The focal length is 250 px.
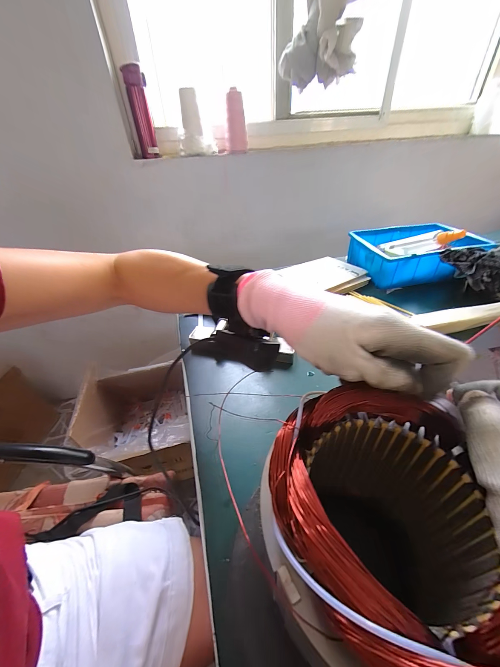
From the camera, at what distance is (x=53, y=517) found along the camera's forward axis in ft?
1.499

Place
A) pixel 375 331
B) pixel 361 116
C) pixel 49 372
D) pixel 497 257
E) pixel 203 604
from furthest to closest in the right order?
pixel 49 372 > pixel 361 116 > pixel 497 257 > pixel 203 604 > pixel 375 331

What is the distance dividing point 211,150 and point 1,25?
1.994 feet

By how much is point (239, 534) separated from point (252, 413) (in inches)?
5.67

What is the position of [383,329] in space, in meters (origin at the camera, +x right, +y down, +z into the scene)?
(0.084, -0.002, 0.161)

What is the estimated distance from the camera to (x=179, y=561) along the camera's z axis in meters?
0.376

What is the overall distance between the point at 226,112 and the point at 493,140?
1.168m

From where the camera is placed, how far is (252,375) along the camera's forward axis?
426 millimetres

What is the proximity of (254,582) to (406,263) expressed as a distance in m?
0.635

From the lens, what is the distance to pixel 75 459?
18.47 inches

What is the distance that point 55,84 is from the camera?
29.38 inches

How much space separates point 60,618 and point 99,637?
0.202ft

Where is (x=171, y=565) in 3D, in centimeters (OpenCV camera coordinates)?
(-11.5, 33.9, 37.2)

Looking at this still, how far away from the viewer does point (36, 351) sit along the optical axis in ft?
3.454

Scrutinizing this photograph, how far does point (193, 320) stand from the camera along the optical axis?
577mm

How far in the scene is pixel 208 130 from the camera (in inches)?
36.91

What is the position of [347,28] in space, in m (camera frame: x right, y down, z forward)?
(0.280, -0.872, 0.728)

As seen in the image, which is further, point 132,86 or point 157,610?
point 132,86

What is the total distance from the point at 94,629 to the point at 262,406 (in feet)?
1.109

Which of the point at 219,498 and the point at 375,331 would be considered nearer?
the point at 375,331

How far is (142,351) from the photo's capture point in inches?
44.88

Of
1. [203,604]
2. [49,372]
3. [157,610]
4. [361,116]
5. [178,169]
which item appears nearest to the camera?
[157,610]
